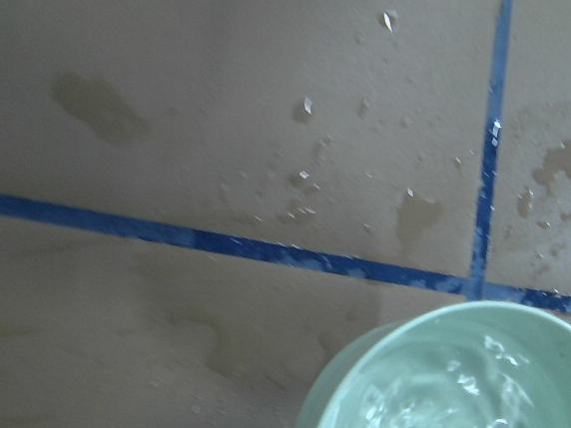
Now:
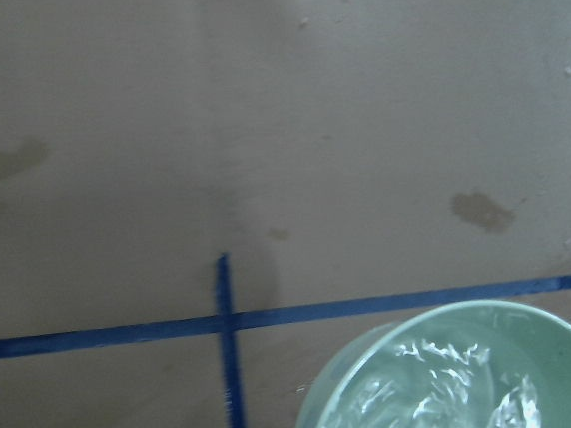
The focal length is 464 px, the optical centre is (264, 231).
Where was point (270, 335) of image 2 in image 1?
out of view
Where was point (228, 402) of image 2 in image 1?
out of view
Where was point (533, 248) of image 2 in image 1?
[168, 180]
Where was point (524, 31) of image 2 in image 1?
out of view
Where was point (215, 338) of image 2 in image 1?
out of view
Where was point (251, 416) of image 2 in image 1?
out of view
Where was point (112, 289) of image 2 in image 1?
out of view
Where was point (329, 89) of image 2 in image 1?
out of view
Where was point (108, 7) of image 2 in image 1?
out of view
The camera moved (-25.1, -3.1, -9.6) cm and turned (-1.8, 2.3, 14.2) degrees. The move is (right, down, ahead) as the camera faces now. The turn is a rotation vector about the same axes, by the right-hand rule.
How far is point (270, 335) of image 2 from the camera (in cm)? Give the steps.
In image 1: out of view, so can't triangulate
Depth by eye ≈ 27.9 cm
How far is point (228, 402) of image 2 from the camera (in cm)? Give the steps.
In image 1: out of view, so can't triangulate
Depth by eye ≈ 27.2 cm
